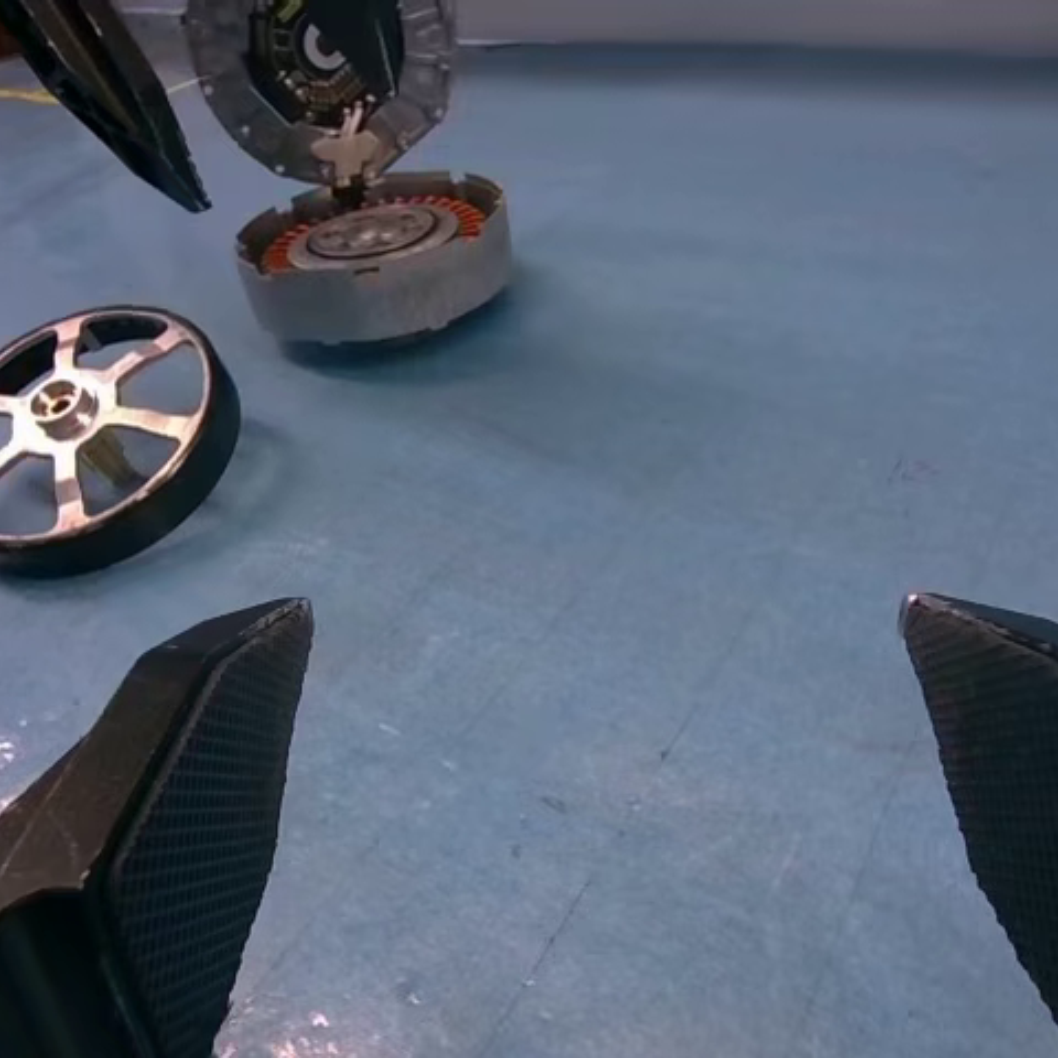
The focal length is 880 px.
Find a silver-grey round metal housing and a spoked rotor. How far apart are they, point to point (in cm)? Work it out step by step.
Silver-grey round metal housing: at (419, 287), depth ≈ 28.0 cm
Spoked rotor: at (67, 413), depth ≈ 23.4 cm
Difference in the image plane ≈ 10.1 cm
Depth difference = 28.0 - 23.4 = 4.6 cm
Total distance = sqrt(difference in the image plane^2 + depth difference^2) = sqrt(10.1^2 + 4.6^2) = 11.1 cm
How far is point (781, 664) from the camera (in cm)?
17.7
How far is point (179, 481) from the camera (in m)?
0.23
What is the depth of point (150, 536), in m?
0.23
